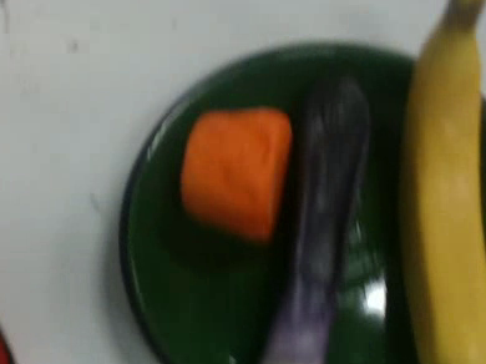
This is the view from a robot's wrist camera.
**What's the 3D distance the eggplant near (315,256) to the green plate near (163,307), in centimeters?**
8.0 centimeters.

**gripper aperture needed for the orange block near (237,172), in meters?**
0.051 meters.

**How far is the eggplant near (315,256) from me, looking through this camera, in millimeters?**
358 millimeters.

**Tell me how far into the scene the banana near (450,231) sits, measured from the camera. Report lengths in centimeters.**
35.5 centimeters.

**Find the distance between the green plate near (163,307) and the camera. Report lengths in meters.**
0.379 meters.

